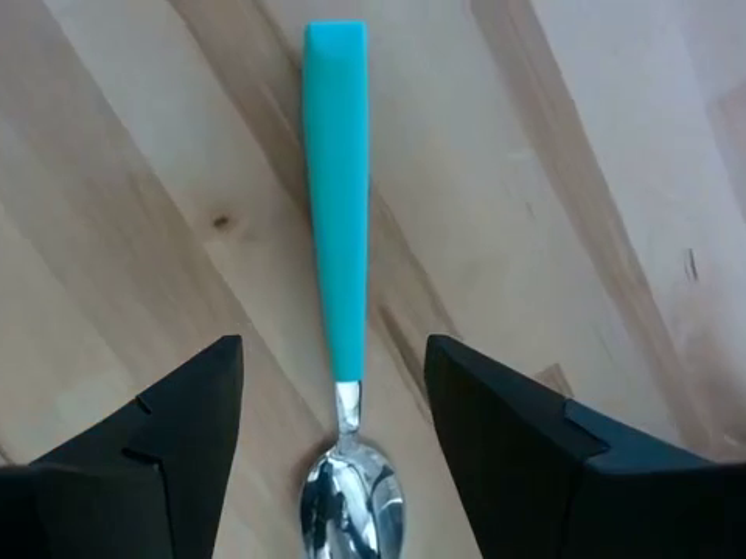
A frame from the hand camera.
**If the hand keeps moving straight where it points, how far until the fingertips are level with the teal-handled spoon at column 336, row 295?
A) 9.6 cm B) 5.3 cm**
B

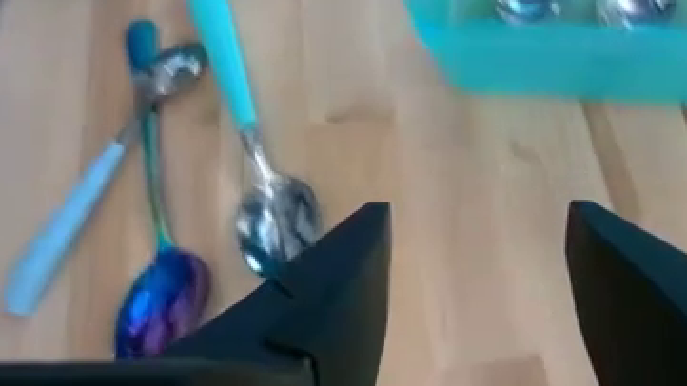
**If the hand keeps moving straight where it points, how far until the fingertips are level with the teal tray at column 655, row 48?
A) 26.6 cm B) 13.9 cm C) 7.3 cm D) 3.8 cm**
B

